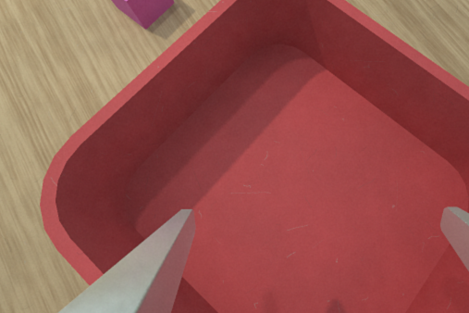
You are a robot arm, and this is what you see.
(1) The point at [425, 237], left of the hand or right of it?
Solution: Right
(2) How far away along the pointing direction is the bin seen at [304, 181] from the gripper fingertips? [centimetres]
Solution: ~9.5 centimetres
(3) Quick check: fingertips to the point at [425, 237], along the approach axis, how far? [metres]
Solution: ~0.072 metres
